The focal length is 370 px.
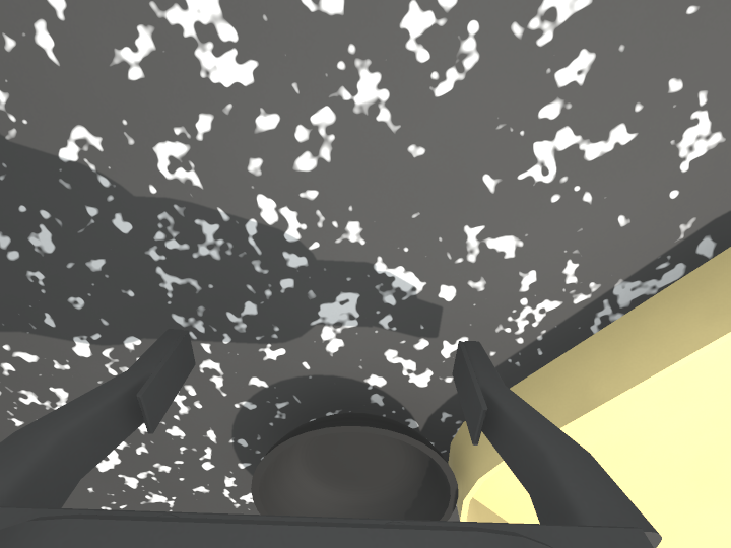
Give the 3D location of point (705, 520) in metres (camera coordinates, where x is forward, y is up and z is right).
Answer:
(0.179, -0.118, 0.162)

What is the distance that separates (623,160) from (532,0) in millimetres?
50

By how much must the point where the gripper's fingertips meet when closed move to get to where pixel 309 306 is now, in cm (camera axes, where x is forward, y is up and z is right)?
(1.2, 1.3, -0.7)

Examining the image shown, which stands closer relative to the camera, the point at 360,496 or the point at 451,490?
the point at 451,490

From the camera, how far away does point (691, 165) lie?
0.11 meters

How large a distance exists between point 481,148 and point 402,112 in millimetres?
25

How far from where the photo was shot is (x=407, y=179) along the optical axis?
110 mm

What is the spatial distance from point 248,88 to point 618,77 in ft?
0.32

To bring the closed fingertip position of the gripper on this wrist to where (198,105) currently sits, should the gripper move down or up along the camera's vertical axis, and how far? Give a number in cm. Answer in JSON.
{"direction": "up", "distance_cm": 7.1}

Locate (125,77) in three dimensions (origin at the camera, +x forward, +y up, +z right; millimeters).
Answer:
(99, 52, -63)

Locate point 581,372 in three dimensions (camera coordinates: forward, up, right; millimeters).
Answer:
(128, -34, 74)

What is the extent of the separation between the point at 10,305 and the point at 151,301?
5.1 centimetres

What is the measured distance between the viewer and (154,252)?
0.400 ft

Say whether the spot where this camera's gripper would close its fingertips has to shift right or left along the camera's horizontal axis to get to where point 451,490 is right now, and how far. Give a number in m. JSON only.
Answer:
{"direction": "right", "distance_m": 0.046}

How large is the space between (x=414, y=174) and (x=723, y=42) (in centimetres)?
8.2

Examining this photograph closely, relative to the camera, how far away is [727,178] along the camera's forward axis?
0.11 m

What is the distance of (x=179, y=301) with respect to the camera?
5.13 inches

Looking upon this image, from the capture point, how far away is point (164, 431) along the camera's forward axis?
161 mm

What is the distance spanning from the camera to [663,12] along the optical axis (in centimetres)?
9.1

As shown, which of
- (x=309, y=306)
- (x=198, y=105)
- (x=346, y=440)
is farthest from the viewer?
(x=346, y=440)

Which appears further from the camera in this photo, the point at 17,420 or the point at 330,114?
the point at 17,420

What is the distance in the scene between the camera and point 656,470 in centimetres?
16.3

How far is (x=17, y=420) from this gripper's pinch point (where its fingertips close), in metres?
0.14

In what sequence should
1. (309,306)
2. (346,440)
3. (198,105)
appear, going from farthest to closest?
(346,440) → (309,306) → (198,105)

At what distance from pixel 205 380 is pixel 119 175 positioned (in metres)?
0.08

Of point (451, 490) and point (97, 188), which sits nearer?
point (97, 188)

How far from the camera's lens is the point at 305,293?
0.421 ft
